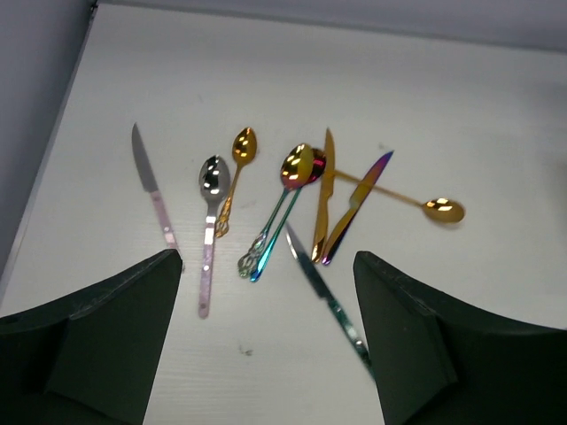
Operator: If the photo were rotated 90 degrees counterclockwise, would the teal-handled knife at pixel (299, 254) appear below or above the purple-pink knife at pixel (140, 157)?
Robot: Above.
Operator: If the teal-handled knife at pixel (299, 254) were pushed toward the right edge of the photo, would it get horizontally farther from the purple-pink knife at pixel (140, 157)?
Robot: Yes.
